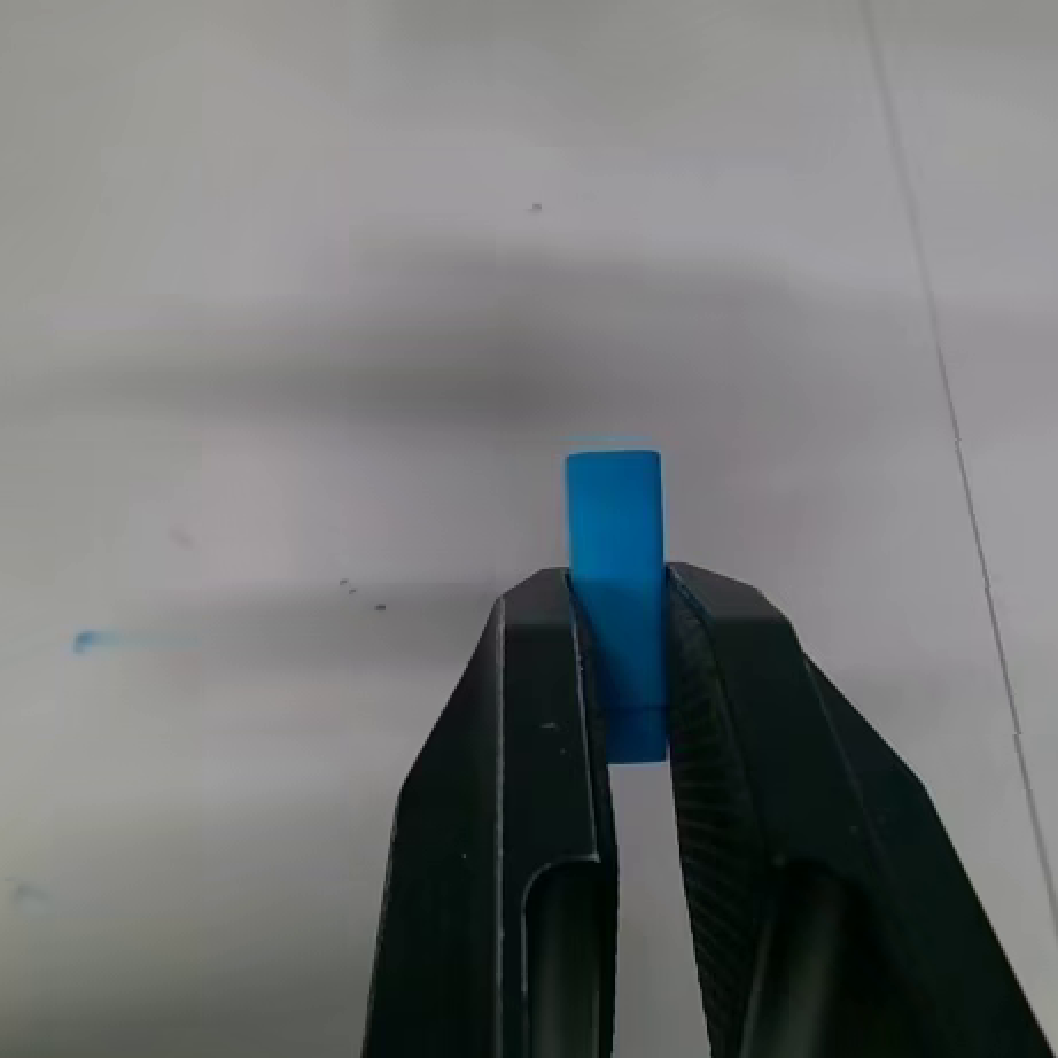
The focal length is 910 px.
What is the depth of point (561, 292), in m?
0.200
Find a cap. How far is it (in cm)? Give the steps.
Location: (618, 554)
Edges: (612, 449), (626, 764)
Size in the image = sqrt((626 - 612)^2 + (764 - 449)^2) = 315 px
Real size: about 3.2 cm
Distance from the camera = focal length * real size / size in the image = 910 * 3.2 / 315 = 9.2 cm
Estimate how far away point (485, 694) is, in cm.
7.4
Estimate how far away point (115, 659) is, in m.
0.149
